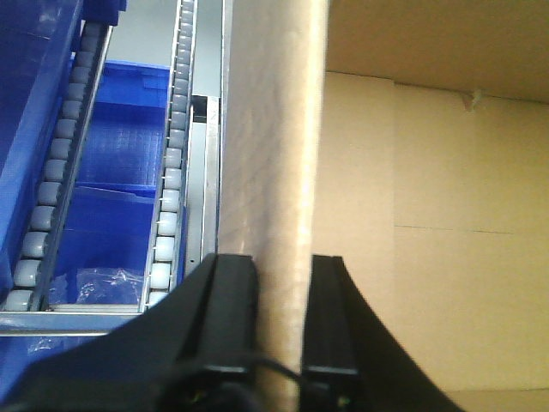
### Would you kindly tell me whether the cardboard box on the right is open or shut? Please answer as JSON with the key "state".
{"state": "open"}

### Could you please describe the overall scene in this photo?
A close-up view looks down past dark gripper fingers at the edge of a brown cardboard box, whose plain interior fills the right side. On the left are metal tracks lined with small pale rollers, with blue plastic bins around and beneath them. Some clear crinkled plastic is visible near the lower left.

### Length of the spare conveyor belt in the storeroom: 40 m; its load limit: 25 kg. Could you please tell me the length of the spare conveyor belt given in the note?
40 m

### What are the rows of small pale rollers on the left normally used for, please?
They normally let bins or boxes roll smoothly along a track.

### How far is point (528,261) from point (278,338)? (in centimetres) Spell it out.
Thirty-seven centimetres.

